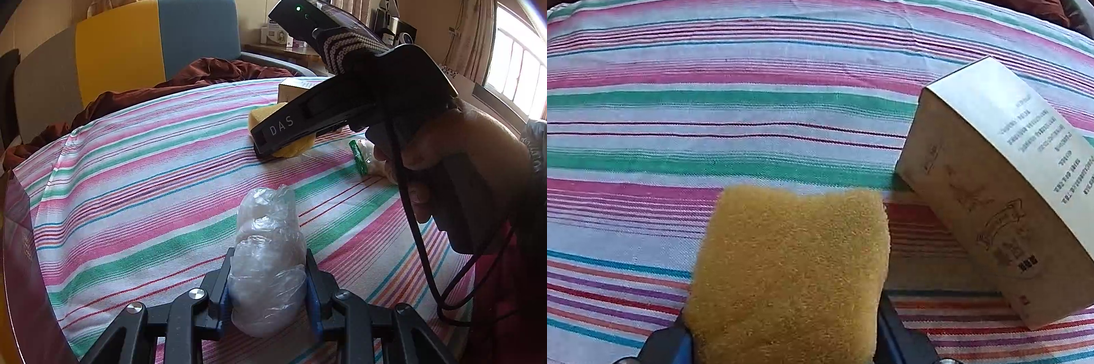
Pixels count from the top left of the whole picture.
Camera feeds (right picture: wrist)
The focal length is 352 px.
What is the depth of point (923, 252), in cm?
13.3
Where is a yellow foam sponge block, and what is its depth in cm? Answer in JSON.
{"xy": [788, 287], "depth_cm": 9.2}
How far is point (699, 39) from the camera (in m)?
0.207
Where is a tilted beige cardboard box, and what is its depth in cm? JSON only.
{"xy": [1015, 195], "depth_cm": 9.6}
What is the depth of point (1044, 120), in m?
0.103
